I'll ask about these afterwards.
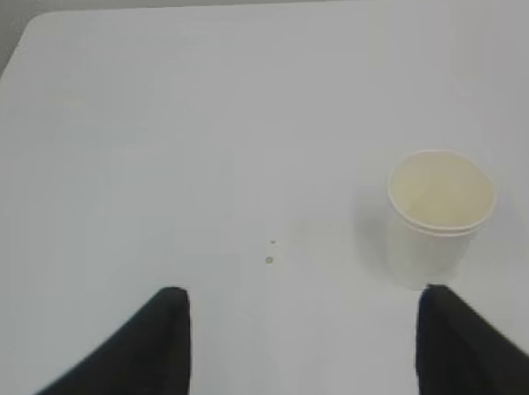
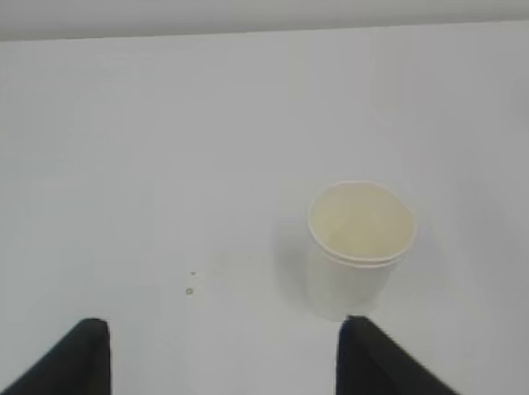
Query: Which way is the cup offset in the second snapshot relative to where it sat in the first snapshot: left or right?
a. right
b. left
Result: b. left
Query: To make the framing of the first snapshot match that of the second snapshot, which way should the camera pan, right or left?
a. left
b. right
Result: b. right
